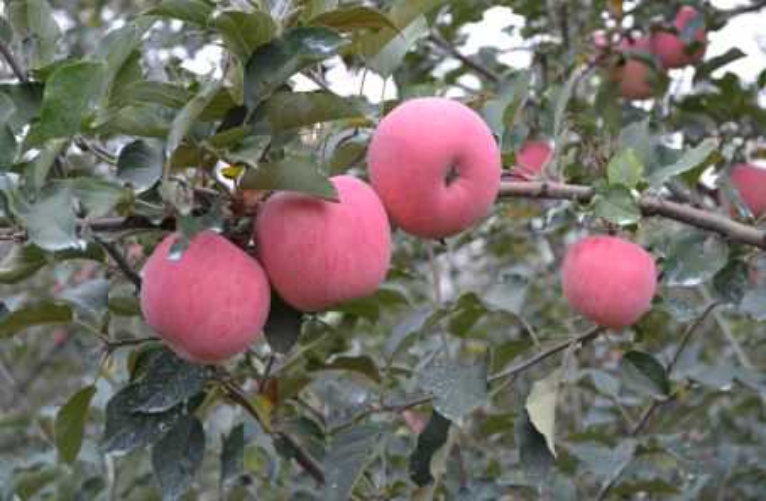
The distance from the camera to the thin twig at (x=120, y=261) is 1068 mm.
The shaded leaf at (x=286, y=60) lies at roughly 970 mm from the camera.
